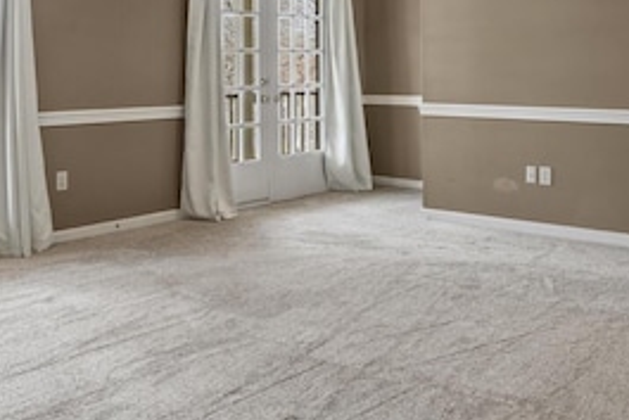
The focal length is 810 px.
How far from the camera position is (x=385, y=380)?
3.12 m

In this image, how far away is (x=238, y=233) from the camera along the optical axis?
591 centimetres

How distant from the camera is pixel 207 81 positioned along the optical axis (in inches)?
250

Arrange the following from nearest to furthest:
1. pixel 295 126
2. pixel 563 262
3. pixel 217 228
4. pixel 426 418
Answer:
pixel 426 418 < pixel 563 262 < pixel 217 228 < pixel 295 126

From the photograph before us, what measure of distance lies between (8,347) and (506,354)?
82.2 inches

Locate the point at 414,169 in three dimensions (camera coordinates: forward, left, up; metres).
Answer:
(8.12, -0.99, 0.41)

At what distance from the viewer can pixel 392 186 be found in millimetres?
8174

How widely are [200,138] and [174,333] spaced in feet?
9.52

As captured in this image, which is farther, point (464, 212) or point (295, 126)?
point (295, 126)

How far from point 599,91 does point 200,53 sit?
296 cm

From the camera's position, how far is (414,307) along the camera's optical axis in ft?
13.3

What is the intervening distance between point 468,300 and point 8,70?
316 centimetres

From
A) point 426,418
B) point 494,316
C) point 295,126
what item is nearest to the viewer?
point 426,418

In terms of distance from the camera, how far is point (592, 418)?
2.80 metres

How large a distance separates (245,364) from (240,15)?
4.33 metres

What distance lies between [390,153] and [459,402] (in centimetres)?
546

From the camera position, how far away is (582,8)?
5.48 m

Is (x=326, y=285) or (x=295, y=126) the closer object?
(x=326, y=285)

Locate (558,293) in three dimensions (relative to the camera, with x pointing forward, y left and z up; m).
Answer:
(4.35, -1.29, -0.43)

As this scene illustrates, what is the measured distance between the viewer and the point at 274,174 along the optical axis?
7344mm

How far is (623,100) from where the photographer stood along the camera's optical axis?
5.40 meters

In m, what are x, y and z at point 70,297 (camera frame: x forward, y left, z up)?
(4.22, 1.26, -0.44)

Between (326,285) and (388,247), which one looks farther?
(388,247)
